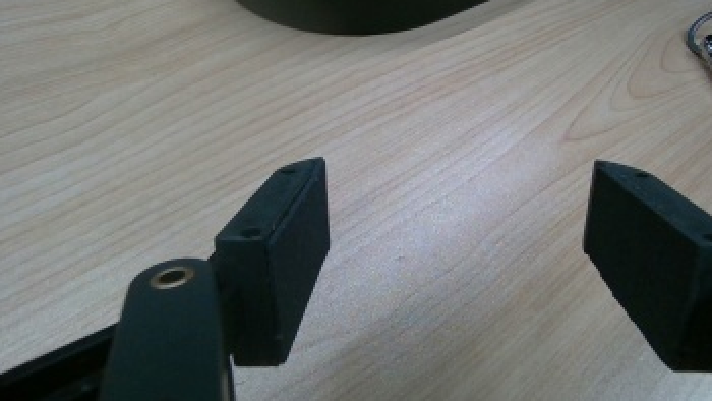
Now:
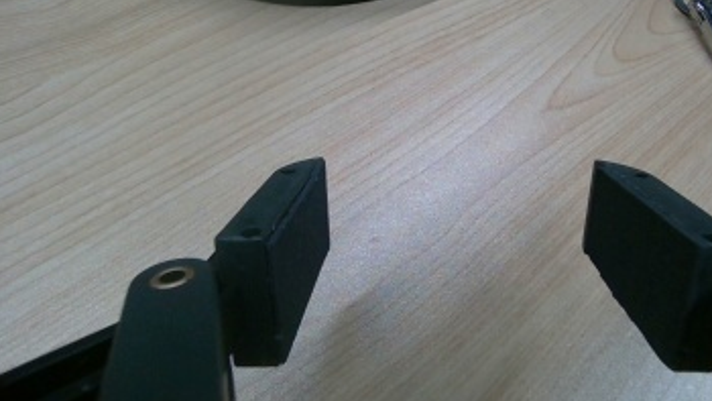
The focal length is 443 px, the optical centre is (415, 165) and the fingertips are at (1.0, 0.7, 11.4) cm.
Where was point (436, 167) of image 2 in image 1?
[459, 192]
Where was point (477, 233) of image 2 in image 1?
[497, 255]
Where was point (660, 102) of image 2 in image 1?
[672, 138]
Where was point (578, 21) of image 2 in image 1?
[594, 57]
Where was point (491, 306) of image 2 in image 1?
[510, 326]
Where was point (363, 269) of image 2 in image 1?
[389, 286]
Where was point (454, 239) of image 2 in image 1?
[476, 260]
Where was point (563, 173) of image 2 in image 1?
[579, 202]
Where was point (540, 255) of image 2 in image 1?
[556, 279]
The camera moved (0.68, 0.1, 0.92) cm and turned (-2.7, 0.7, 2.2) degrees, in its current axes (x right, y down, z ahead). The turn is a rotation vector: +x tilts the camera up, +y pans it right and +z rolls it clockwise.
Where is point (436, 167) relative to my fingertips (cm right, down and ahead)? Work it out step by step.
Same point in image 1: (459, 192)
Lens distortion: small
With the camera's turn undone = (459, 192) rotated by (2.7, -0.7, -2.2) degrees = (454, 169)
Shift in x = 454 − 436 = 18 px
Pixels from centre = 454 − 415 = 39 px
Depth = (focal length × move right − pixels from centre × move ahead) ÷ shift = (443 × 0.68 − 39 × 0.92) ÷ 18 = (301.24 − 35.88) ÷ 18 = 265.36 ÷ 18 = 14.7 cm
Right of the camera = (x − centre x) × depth ÷ focal length = (436 − 415) × 14.7 ÷ 443 = 0.7 cm
Down from the camera = (y − centre y) × depth ÷ focal length = (167 − 165) × 14.7 ÷ 443 = 0.1 cm
From the fingertips = (right, down, depth) − fingertips = (0.7, 0.1, 14.7) − (1.0, 0.7, 11.4) = (-0.3, -0.6, 3.3) cm
Would closing now pinch that exact spot? no
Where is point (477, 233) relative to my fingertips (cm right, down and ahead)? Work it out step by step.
Same point in image 1: (497, 255)
Lens distortion: small
With the camera's turn undone = (497, 255) rotated by (2.7, -0.7, -2.2) degrees = (494, 230)
Shift in x = 494 − 477 = 17 px
Pixels from centre = 494 − 415 = 79 px
Depth = (focal length × move right − pixels from centre × move ahead) ÷ shift = (443 × 0.68 − 79 × 0.92) ÷ 17 = (301.24 − 72.68) ÷ 17 = 228.56 ÷ 17 = 13.4 cm
Right of the camera = (x − centre x) × depth ÷ focal length = (477 − 415) × 13.4 ÷ 443 = 1.9 cm
Down from the camera = (y − centre y) × depth ÷ focal length = (233 − 165) × 13.4 ÷ 443 = 2.1 cm
From the fingertips = (right, down, depth) − fingertips = (1.9, 2.1, 13.4) − (1.0, 0.7, 11.4) = (0.9, 1.4, 2.0) cm
Would closing now pinch that exact spot? no
